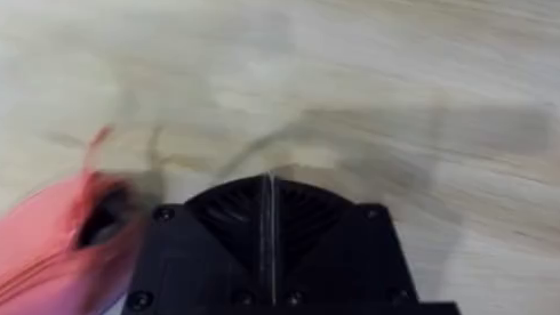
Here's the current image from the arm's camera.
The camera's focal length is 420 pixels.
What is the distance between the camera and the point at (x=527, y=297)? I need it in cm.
27.2 cm
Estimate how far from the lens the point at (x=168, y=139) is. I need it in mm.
286 mm
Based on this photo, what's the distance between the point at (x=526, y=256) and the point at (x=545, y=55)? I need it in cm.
13.0 cm
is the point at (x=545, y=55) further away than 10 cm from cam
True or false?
true
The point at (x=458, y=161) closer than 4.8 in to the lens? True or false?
false
